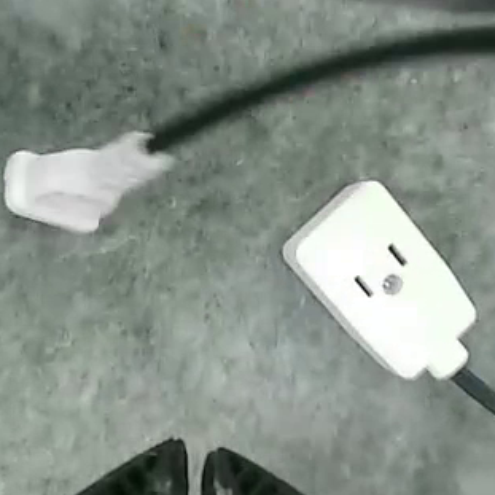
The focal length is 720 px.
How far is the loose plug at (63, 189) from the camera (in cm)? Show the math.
Real size ≈ 4.1 cm
Edges: (6, 200), (163, 172)
Apparent size = √((163 - 6)² + (200 - 172)²) = 159 px
Distance from the camera = focal length × real size / apparent size = 720 × 4.1 / 159 = 18.6 cm
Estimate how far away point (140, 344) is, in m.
0.198
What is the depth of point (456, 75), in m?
0.204
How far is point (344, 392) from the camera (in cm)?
21.4
